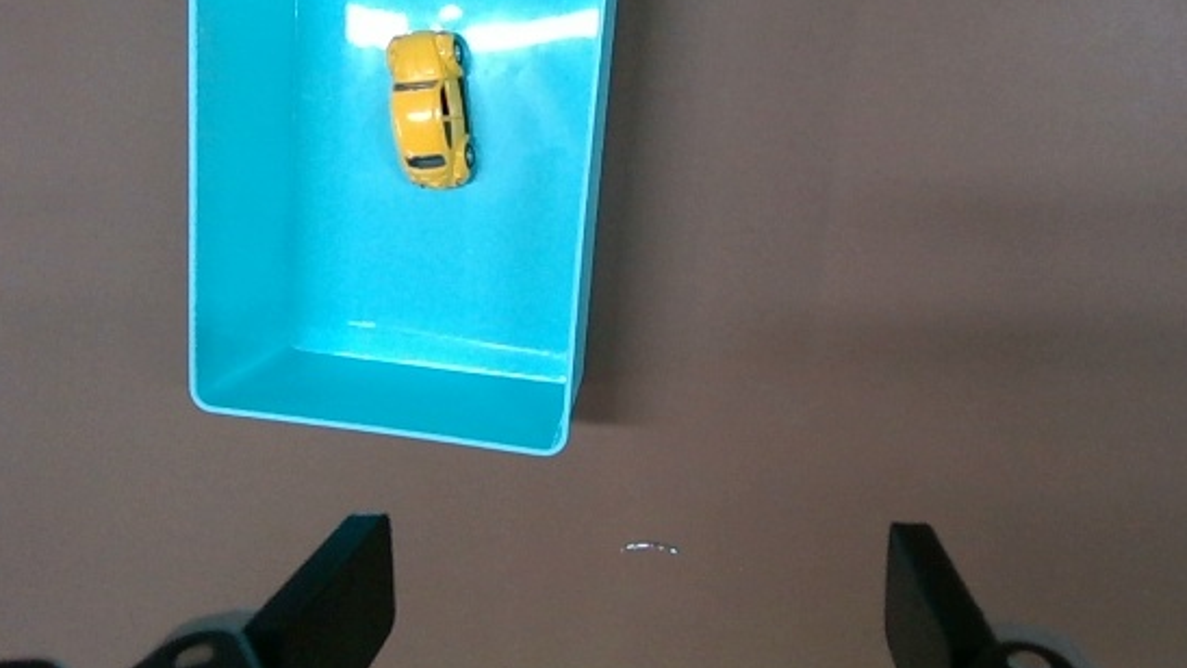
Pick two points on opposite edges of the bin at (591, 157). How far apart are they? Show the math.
True size ≈ 24.5 cm
Opposite edges: (190, 147), (598, 185)
Size in pixels = √((598 - 190)² + (185 - 147)²) = 410 px
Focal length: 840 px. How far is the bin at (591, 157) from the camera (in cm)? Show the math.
Distance from the camera = focal length · true size / size in pixels = 840 · 24.5 / 410 = 50.2 cm
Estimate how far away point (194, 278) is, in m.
0.51
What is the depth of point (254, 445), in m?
0.64
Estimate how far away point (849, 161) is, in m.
0.58
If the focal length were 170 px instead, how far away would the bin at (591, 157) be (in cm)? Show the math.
Distance from the camera = focal length · true size / size in pixels = 170 · 24.5 / 410 = 10.2 cm
